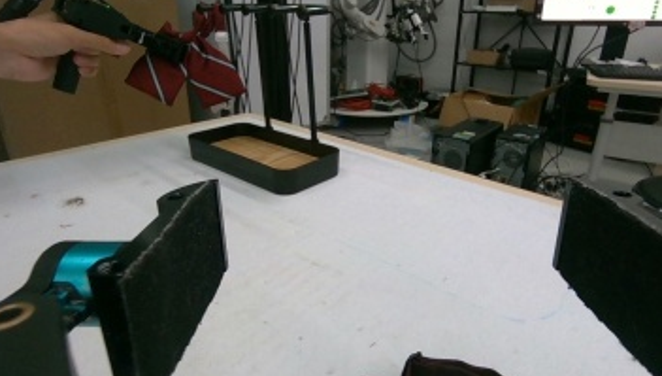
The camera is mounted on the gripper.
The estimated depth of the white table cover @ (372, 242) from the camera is 0.355 metres.
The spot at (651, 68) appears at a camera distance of 1.284 metres.
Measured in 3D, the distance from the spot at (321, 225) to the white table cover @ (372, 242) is 0.055 metres.
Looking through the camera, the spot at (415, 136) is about 2.818 metres away.
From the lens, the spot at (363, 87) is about 3.266 metres away.
